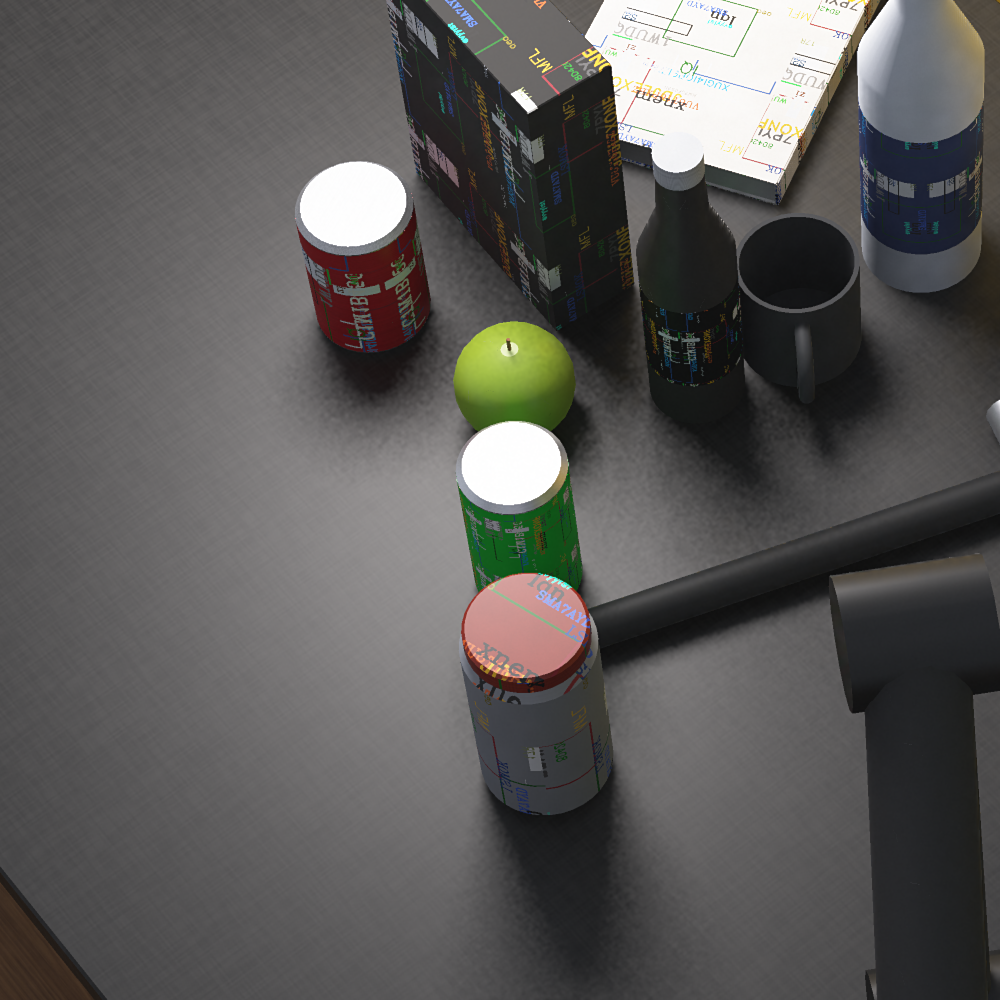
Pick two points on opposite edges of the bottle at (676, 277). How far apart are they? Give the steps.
Physical size ~ 5.9 cm
Endpoints: (639, 281), (737, 273)
Size in the image = sqrt((737 - 639)**2 + (281 - 273)**2) = 98 px
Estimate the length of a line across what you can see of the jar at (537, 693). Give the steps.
Physical size ~ 7.6 cm
Endpoints: (469, 703), (603, 684)
Size in the image = sqrt((603 - 469)**2 + (703 - 684)**2) = 135 px
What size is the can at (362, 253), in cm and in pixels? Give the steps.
Physical size ~ 12.5 cm
Endpoints: (345, 163), (382, 351)
Size in the image = sqrt((382 - 345)**2 + (351 - 163)**2) = 192 px
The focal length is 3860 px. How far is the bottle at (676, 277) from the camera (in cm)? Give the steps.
Depth = focal length * physical size / size in the image = 3860 * 5.9 / 98 = 232.4 cm
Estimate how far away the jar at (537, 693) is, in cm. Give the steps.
Depth = focal length * physical size / size in the image = 3860 * 7.6 / 135 = 217.3 cm
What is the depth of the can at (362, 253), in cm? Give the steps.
Depth = focal length * physical size / size in the image = 3860 * 12.5 / 192 = 251.3 cm
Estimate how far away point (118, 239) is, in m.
2.53
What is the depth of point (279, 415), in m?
2.44
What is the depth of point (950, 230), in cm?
239.8
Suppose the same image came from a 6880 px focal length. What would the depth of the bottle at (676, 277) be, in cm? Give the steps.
Depth = focal length * physical size / size in the image = 6880 * 5.9 / 98 = 414.2 cm
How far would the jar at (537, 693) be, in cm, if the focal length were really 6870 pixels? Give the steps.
Depth = focal length * physical size / size in the image = 6870 * 7.6 / 135 = 386.8 cm
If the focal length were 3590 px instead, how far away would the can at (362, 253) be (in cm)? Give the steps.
Depth = focal length * physical size / size in the image = 3590 * 12.5 / 192 = 233.7 cm
